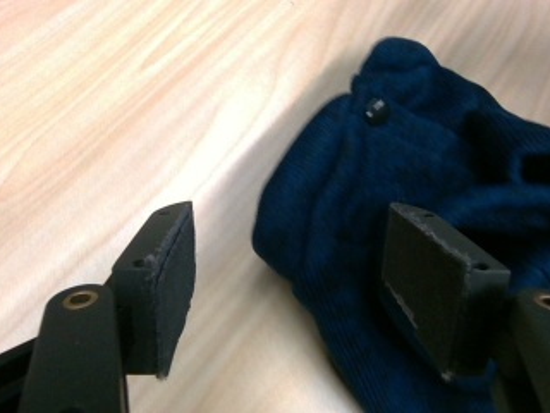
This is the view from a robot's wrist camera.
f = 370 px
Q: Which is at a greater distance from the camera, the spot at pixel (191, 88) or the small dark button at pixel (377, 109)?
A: The spot at pixel (191, 88)
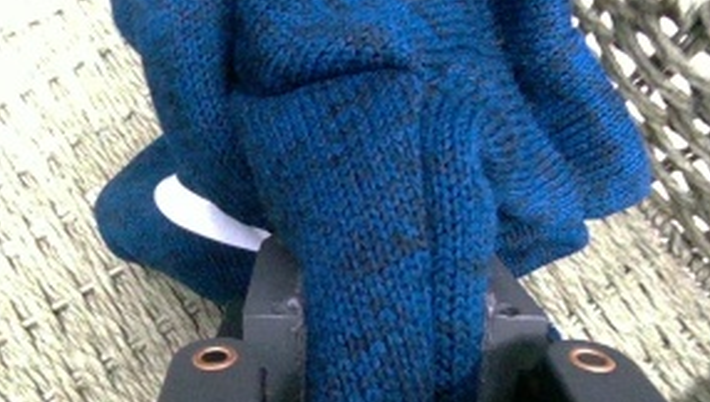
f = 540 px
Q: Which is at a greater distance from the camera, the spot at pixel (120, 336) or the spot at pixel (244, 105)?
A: The spot at pixel (120, 336)
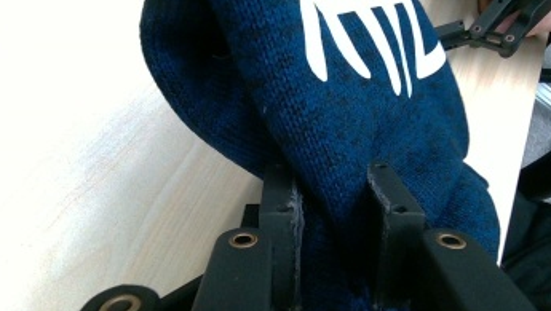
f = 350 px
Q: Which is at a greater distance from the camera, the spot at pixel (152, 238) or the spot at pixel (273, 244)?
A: The spot at pixel (152, 238)
